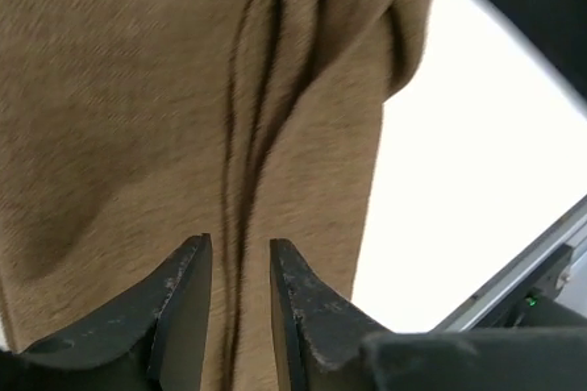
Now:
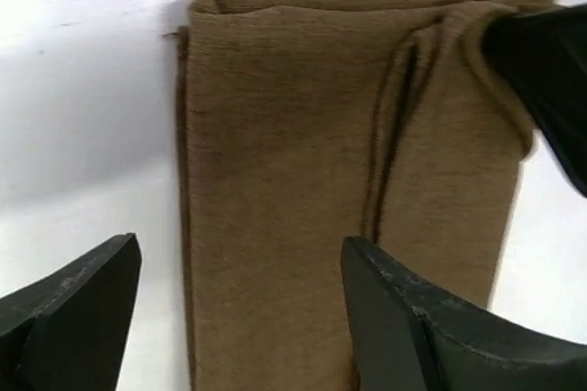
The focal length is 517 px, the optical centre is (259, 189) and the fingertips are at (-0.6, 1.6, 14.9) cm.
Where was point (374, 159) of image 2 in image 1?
[233, 114]
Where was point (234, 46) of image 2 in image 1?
out of view
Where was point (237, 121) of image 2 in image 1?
[32, 78]
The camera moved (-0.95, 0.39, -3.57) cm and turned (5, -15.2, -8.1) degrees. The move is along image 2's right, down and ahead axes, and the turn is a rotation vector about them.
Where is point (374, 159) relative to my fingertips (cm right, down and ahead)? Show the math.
In image 1: (233, 114)
Lens distortion: small
With the camera's turn undone = (233, 114) rotated by (-5, 15.2, 8.1) degrees = (379, 165)
Shift in y = 165 - 159 = 6 px, too small to triangulate
Depth by eye ≈ 22.2 cm
Right of the camera = (x - centre x) × depth / focal length = (374 - 259) × 22.2 / 517 = 4.9 cm
Down from the camera = (y - centre y) × depth / focal length = (159 - 189) × 22.2 / 517 = -1.3 cm
Offset = (right, down, depth) - fingertips = (4.9, -1.3, 22.2) - (-0.6, 1.6, 14.9) = (5.5, -2.9, 7.3) cm
Between the fingers? no
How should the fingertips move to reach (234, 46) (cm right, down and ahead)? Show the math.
In image 1: out of view, so can't triangulate
Depth by eye ≈ 17.6 cm
Right of the camera = (x - centre x) × depth / focal length = (234 - 259) × 17.6 / 517 = -0.9 cm
Down from the camera = (y - centre y) × depth / focal length = (46 - 189) × 17.6 / 517 = -4.9 cm
Offset = (right, down, depth) - fingertips = (-0.9, -4.9, 17.6) - (-0.6, 1.6, 14.9) = (-0.3, -6.5, 2.7) cm
Between the fingers? no
